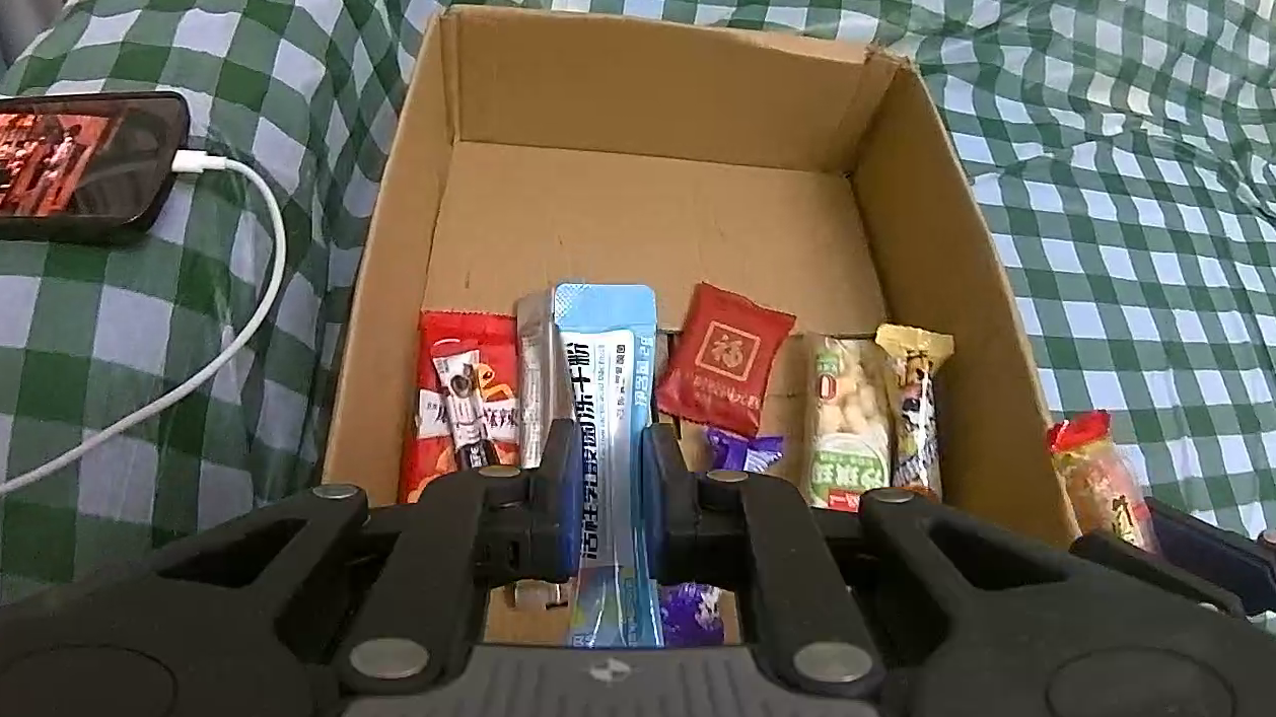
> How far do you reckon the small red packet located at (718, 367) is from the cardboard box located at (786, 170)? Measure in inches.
7
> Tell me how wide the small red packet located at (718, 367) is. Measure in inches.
2
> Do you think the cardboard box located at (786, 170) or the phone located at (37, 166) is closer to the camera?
phone
